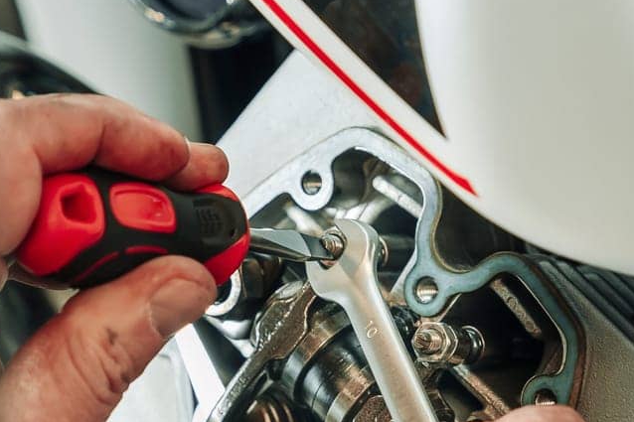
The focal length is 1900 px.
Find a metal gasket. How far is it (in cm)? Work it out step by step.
Pixel: (426, 254)
Edge pixels: (299, 156), (578, 356)
Apparent span = sqrt((578 - 299)^2 + (356 - 156)^2) = 343 px
Actual span: about 10.3 cm
Depth = focal length * actual span / apparent span = 1900 * 10.3 / 343 = 57.1 cm
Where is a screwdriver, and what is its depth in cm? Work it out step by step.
Pixel: (144, 230)
Edge pixels: (33, 227), (339, 253)
Apparent span = sqrt((339 - 33)^2 + (253 - 227)^2) = 307 px
Actual span: about 8.2 cm
Depth = focal length * actual span / apparent span = 1900 * 8.2 / 307 = 50.7 cm
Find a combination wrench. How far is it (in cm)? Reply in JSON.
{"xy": [383, 342], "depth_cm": 53.3}
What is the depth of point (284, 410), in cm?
58.4
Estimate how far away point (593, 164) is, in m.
0.50
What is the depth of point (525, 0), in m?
0.48
